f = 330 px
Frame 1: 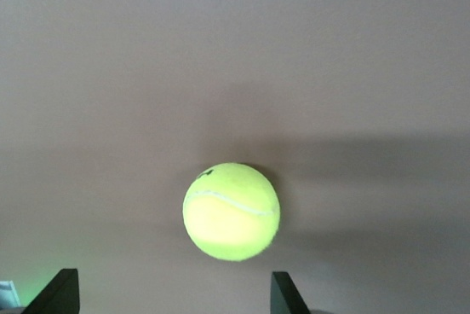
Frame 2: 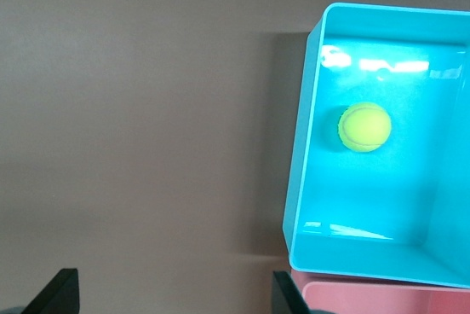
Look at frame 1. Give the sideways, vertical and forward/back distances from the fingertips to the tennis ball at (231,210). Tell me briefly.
Estimate: 1.1 inches right, 1.1 inches up and 1.0 inches forward.

